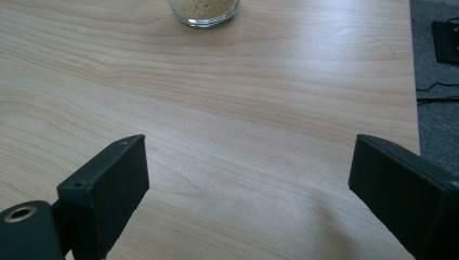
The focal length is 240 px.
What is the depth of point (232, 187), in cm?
12.2
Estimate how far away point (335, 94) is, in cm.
15.1
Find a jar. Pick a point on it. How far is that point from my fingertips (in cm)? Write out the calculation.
Where the fingertips would meet: pixel (247, 143), depth ≈ 11.2 cm
Jar: pixel (199, 13), depth ≈ 18.0 cm
Forward = object depth - fingertip depth = 18.0 - 11.2 = 6.8 cm
Right of the fingertips ≈ -3.1 cm
Down from the fingertips ≈ -9.6 cm
Straight-line distance = √(forward² + right² + down²) = √(6.8² + (-3.1)² + (-9.6)²) = 12.2 cm
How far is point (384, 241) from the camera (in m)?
0.105
